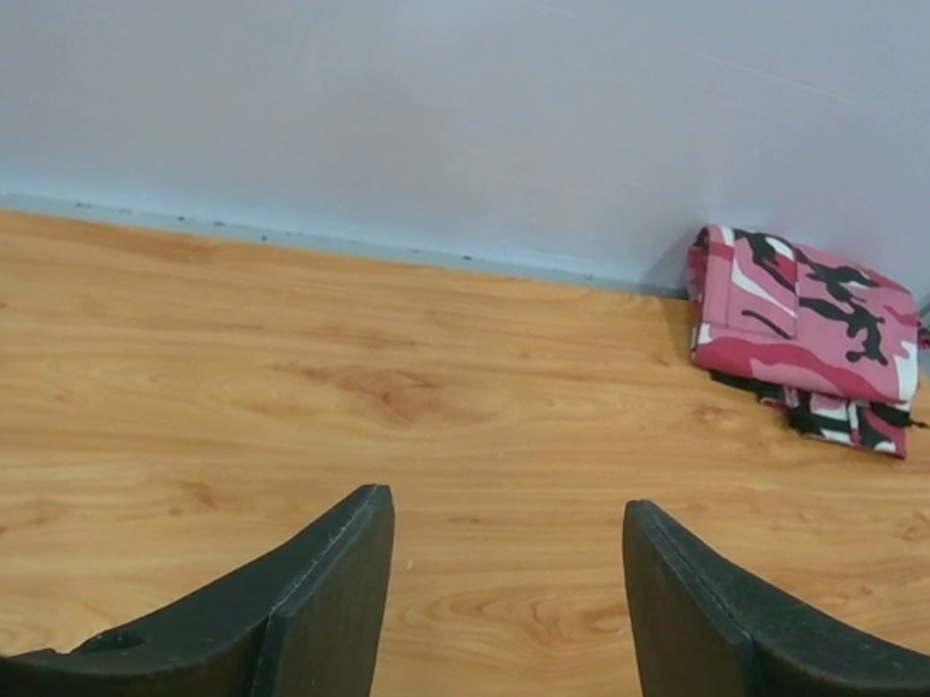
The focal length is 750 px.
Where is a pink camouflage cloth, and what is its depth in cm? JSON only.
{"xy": [813, 337], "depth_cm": 73.6}
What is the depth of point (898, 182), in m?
0.768
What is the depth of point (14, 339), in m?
0.498
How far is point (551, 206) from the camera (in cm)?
70.7
